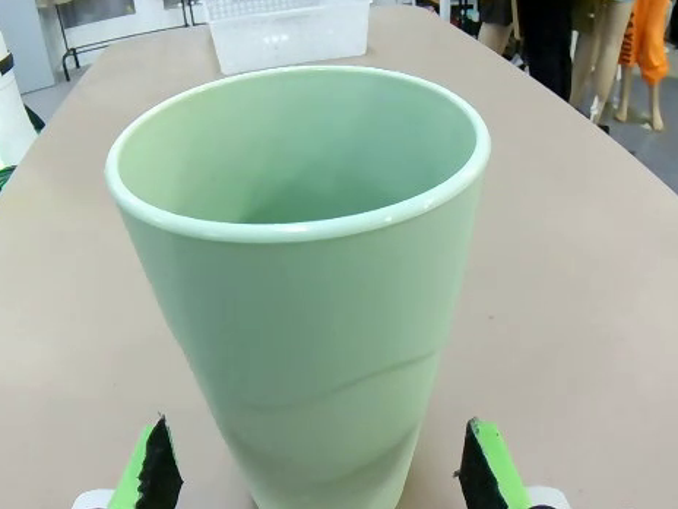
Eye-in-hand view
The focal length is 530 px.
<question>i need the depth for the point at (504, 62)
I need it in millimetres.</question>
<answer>637 mm</answer>
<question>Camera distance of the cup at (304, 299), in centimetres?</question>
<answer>9.4 cm</answer>
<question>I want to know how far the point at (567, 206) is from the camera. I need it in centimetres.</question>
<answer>37.2 cm</answer>
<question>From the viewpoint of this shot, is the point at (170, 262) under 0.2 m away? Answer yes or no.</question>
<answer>yes</answer>
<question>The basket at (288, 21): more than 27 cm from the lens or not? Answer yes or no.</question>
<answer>yes</answer>
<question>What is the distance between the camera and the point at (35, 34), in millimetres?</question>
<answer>3084 mm</answer>
